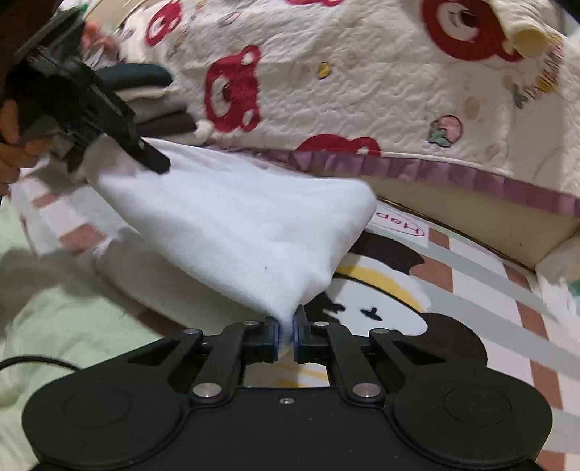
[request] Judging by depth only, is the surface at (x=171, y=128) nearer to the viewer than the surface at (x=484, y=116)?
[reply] no
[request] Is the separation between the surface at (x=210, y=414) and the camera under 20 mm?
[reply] no
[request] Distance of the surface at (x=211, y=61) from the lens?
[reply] 548 mm
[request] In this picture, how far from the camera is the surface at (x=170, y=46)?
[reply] 567 mm
